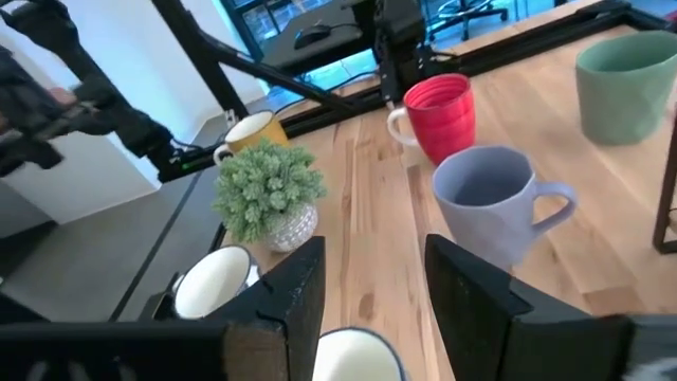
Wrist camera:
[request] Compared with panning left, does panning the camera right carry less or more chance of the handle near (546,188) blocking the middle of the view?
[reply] more
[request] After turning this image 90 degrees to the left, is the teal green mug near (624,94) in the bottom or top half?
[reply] top
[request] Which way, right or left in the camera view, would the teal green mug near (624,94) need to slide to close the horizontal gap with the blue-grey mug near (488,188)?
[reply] left
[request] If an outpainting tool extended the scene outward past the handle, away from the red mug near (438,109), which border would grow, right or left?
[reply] right
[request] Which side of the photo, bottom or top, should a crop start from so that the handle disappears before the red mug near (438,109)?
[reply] bottom
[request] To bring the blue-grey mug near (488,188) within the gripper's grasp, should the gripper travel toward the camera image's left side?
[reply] no
